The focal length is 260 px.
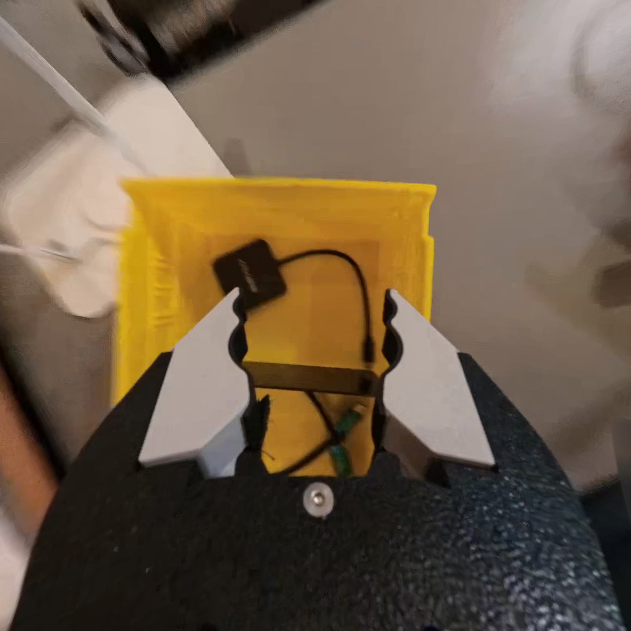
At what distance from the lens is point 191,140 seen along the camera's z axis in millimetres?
273

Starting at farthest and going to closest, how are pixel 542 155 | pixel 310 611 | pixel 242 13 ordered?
1. pixel 242 13
2. pixel 542 155
3. pixel 310 611

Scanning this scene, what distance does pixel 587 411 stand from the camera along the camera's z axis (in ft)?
0.914

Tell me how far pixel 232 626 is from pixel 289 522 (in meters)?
0.014

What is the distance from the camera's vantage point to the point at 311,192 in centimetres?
18.4

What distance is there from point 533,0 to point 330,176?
255 mm

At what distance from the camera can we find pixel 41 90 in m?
0.280

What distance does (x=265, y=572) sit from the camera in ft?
0.135

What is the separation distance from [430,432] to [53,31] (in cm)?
49.3

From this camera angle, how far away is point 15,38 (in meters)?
0.179

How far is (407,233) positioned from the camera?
0.675ft

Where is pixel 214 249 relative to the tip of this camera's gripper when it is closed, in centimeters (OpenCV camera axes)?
(-10.6, -5.4, 12.5)

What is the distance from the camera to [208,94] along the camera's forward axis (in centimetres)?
27.4

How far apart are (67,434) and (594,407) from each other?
56.7 cm

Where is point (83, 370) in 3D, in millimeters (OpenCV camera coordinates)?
(-253, 60, 289)

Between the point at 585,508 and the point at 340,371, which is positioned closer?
the point at 340,371

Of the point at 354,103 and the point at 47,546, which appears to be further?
the point at 354,103

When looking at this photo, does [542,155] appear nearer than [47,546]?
No

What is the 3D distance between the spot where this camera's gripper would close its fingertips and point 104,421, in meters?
0.109

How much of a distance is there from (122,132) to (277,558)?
0.380 meters

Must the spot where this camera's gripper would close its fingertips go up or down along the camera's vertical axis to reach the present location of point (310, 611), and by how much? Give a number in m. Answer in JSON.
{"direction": "down", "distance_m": 0.058}

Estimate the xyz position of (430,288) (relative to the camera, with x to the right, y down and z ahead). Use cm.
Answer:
(7.6, -1.8, 17.5)

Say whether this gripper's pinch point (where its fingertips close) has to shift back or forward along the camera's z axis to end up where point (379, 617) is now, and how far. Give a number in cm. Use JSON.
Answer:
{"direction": "back", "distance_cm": 11.5}

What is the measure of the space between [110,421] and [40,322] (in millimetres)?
332

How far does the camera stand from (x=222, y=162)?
0.277 m

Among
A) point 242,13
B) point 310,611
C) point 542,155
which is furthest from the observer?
point 242,13

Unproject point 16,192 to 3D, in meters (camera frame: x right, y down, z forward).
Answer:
(-0.315, -0.130, 0.279)
